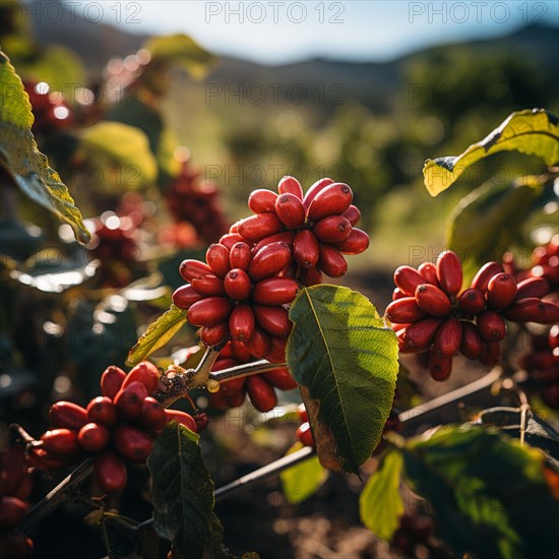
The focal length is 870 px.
Question: The green leaf located at <342, 372> — how wide is it in reality, in mm? Number only.
Answer: 32

Question: Looking at the picture, what's the actual width of the red coffee cherry located at <330, 201>, in mm? Number only.
Answer: 10

Question: What is the true length of the red coffee cherry located at <330, 201>, not its size in pixels, in mm? Number only.
Answer: 17

